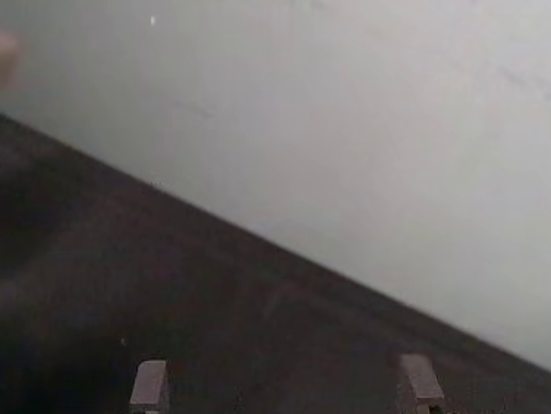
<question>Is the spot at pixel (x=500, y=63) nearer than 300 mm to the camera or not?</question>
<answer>nope</answer>
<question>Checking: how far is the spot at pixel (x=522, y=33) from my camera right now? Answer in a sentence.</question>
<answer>The camera is 609 mm from the spot at pixel (x=522, y=33).</answer>
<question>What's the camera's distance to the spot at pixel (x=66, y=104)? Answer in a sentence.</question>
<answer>It's 790 mm away.</answer>
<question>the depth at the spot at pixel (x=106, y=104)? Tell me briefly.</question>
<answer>Depth: 774 mm.</answer>
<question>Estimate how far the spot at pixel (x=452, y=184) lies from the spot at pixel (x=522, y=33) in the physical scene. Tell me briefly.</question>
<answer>~186 mm</answer>
